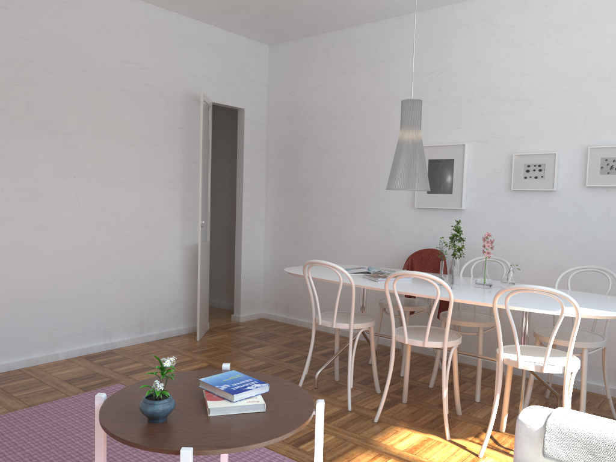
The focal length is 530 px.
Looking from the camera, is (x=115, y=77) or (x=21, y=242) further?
(x=115, y=77)

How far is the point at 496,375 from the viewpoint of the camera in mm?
2764

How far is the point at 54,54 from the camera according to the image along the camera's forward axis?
12.9ft

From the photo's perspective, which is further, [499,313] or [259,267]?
[259,267]

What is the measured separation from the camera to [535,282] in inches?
157

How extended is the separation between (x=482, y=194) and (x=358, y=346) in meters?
1.70

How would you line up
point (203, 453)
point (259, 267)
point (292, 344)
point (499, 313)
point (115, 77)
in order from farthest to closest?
point (259, 267)
point (292, 344)
point (115, 77)
point (499, 313)
point (203, 453)

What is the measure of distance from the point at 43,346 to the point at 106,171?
1.44 meters

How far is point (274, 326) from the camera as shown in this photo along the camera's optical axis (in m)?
5.41

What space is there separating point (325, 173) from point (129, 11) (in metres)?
2.21

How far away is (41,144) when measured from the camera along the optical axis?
12.8ft

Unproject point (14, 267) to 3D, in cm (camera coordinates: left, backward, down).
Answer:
(211, -383, 19)

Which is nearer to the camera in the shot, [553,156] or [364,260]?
[553,156]

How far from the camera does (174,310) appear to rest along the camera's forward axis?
16.2 feet

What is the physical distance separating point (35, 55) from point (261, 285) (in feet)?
9.97

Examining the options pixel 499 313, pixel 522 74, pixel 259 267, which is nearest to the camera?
pixel 499 313

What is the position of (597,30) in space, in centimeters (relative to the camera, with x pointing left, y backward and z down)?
(-199, -366, -144)

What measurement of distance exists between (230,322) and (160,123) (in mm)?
2133

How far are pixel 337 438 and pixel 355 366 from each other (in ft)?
4.31

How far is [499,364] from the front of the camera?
272 cm

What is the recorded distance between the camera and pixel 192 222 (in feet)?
16.5

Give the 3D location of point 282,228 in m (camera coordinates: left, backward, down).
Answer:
(0.27, -5.61, -0.13)

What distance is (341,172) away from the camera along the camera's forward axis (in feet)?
16.7
